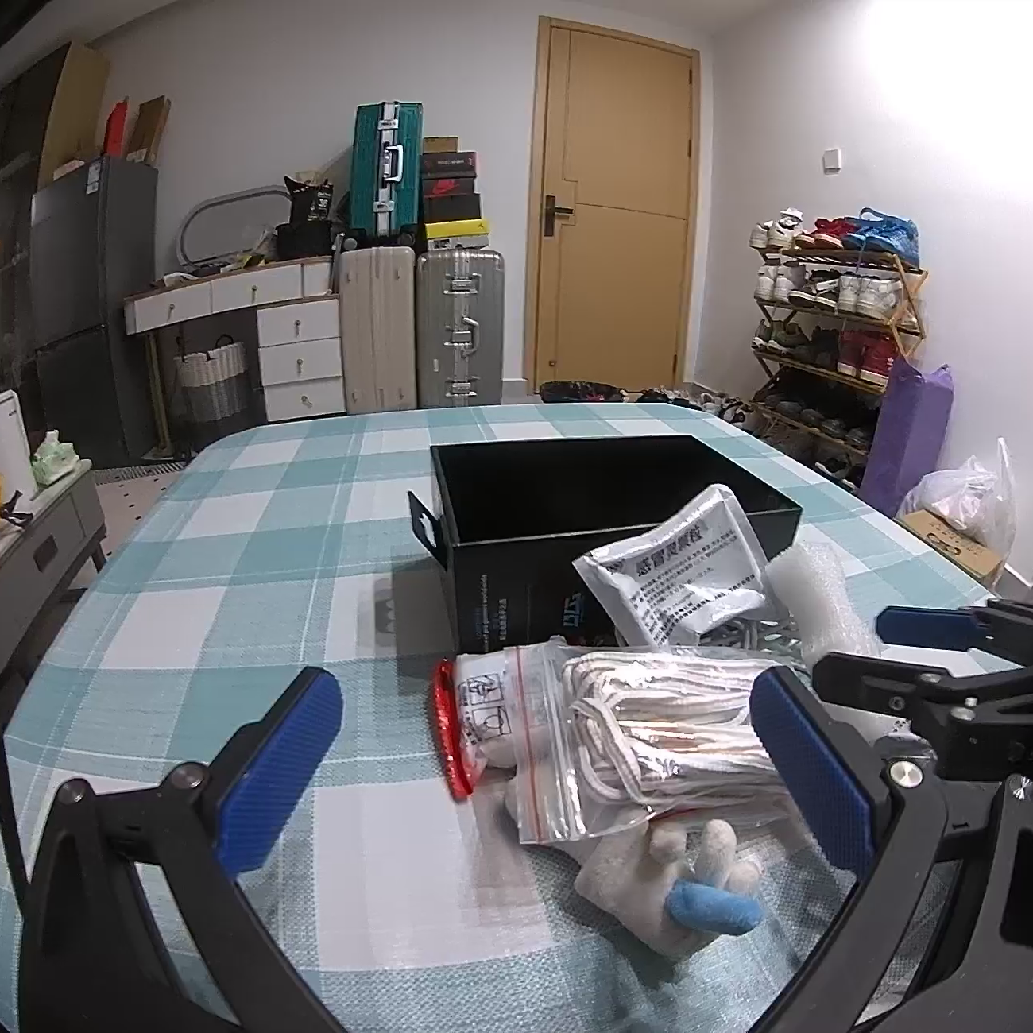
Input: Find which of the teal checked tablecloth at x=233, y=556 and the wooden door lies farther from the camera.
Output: That would be the wooden door.
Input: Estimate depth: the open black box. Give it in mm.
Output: Approximately 327 mm.
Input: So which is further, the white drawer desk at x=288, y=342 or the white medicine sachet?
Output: I'd go with the white drawer desk.
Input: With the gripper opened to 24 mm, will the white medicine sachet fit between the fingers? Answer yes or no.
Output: No
